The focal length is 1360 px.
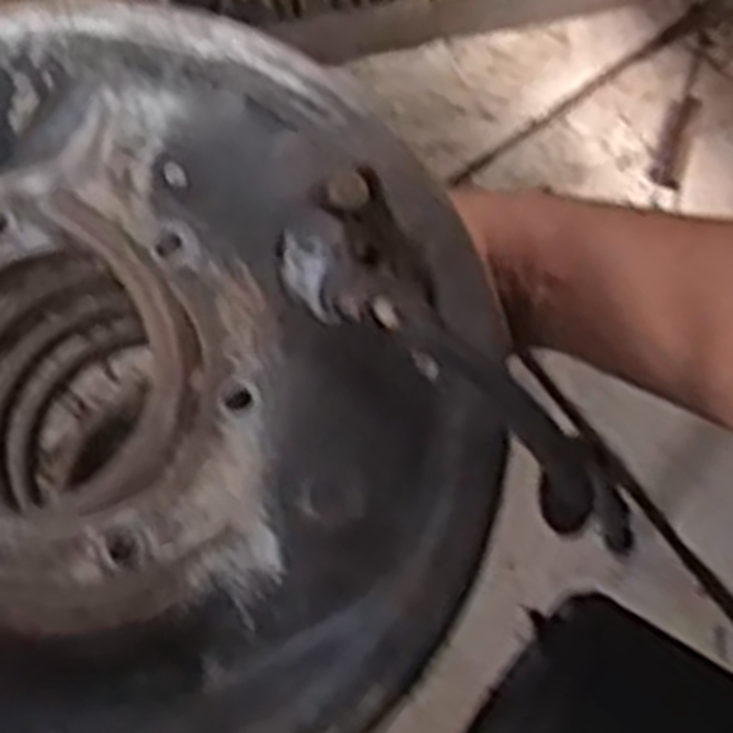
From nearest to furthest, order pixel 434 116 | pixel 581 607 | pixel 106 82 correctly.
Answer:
pixel 106 82 < pixel 581 607 < pixel 434 116

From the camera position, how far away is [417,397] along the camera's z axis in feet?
1.436

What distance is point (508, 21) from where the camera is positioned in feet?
2.544

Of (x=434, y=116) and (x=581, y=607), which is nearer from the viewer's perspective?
(x=581, y=607)

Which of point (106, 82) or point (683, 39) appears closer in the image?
point (106, 82)

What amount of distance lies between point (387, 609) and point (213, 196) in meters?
0.147

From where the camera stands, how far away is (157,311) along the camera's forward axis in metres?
0.421

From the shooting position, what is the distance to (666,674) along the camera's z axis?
1.809 ft

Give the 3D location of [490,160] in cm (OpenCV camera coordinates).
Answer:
(6.9, -11.5, 76.6)

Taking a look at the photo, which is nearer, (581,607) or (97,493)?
(97,493)

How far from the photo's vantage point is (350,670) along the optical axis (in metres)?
0.396

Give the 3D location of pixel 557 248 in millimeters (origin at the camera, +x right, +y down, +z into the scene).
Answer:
(66, -42, 481)

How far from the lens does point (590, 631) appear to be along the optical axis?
0.548 meters

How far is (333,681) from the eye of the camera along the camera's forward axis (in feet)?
1.293

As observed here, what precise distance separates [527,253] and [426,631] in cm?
14.6

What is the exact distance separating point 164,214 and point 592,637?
0.238m

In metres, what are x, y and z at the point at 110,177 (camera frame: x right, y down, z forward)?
(-0.086, -0.063, 0.448)

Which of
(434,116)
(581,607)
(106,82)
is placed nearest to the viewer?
(106,82)

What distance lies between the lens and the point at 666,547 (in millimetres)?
718

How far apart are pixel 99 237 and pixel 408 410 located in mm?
112

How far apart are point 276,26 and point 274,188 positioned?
32.4cm

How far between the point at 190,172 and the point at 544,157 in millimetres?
355

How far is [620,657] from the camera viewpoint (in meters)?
0.546
